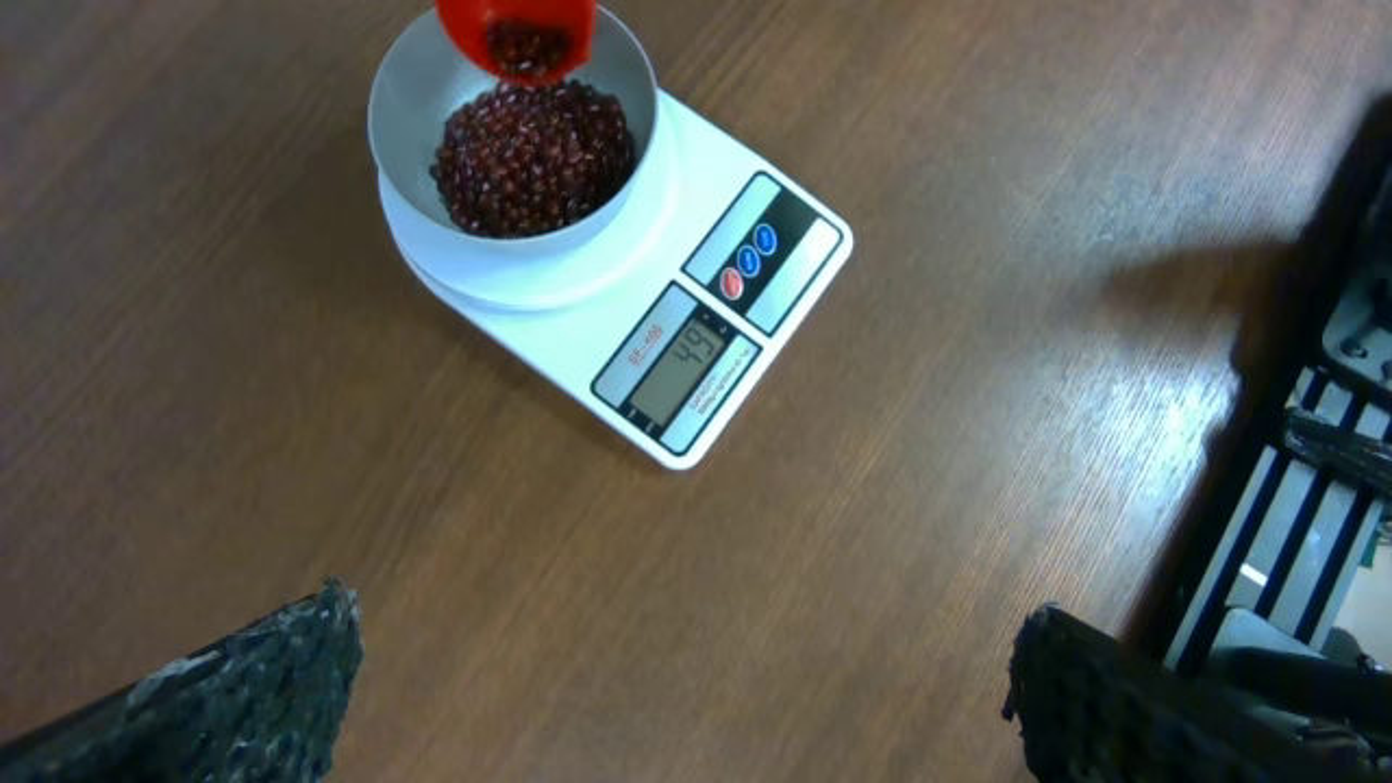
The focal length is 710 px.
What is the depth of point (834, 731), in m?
0.327
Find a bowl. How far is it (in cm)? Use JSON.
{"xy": [427, 83], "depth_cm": 31.9}
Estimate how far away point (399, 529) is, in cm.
34.1
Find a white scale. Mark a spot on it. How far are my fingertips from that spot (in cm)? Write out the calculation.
Where the fingertips would meet: pixel (690, 643), depth ≈ 9.5 cm
White scale: pixel (660, 336), depth ≈ 34.1 cm
Forward = object depth − fingertip depth = 34.1 − 9.5 = 24.6 cm
Right of the fingertips ≈ -1.7 cm
Down from the fingertips ≈ -6.1 cm
Distance = √(forward² + right² + down²) = √(24.6² + (-1.7)² + (-6.1)²) = 25.4 cm
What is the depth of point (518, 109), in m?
0.334
